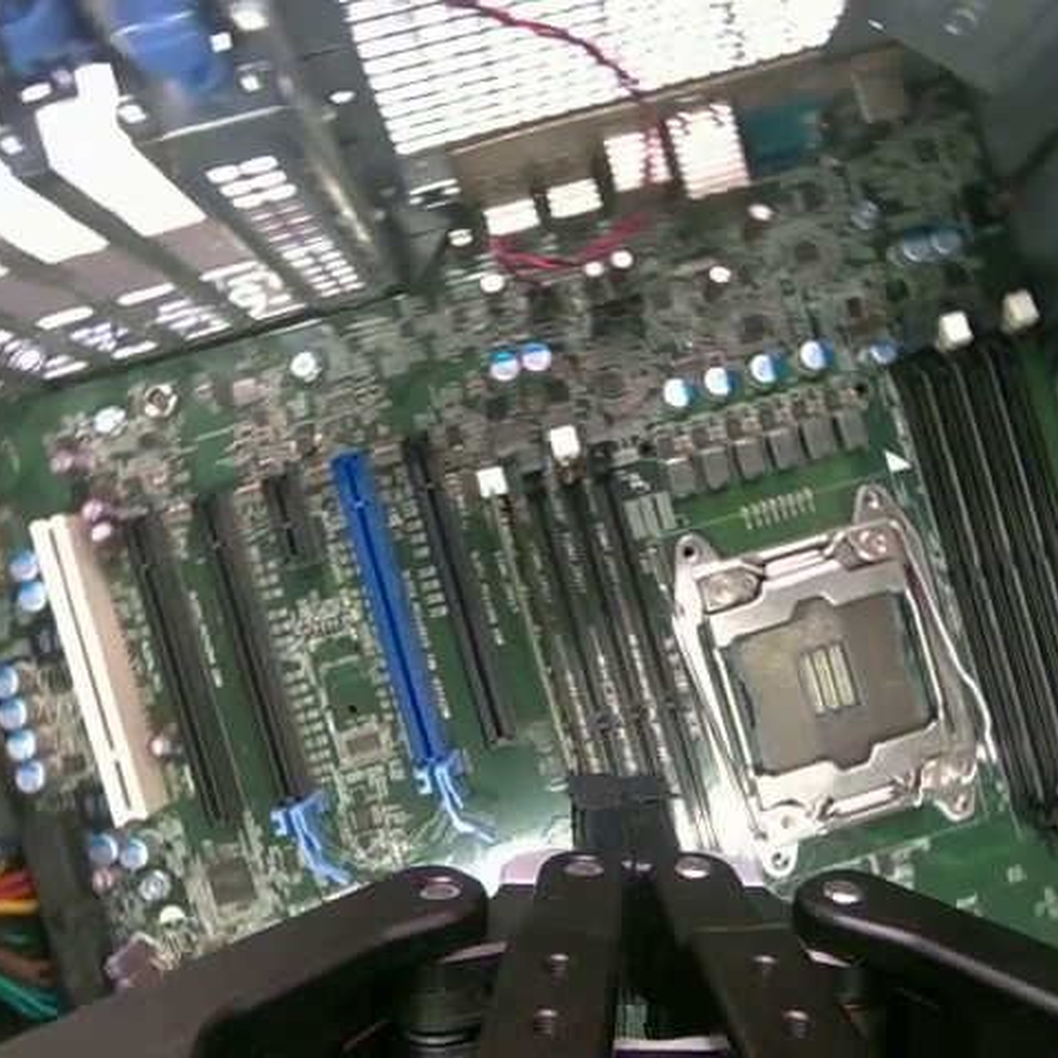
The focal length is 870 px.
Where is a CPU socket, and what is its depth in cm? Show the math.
Pixel: (814, 640)
Edges: (786, 545), (874, 817)
Size in the image = √((874 − 786)² + (817 − 545)²) = 286 px
Real size ≈ 8.4 cm
Distance = focal length × real size ÷ size in the image = 870 × 8.4 ÷ 286 = 25.6 cm
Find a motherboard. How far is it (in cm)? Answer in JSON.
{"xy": [710, 508], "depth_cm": 25.6}
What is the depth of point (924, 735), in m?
0.253
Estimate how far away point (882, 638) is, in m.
0.255
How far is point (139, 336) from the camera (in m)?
0.231
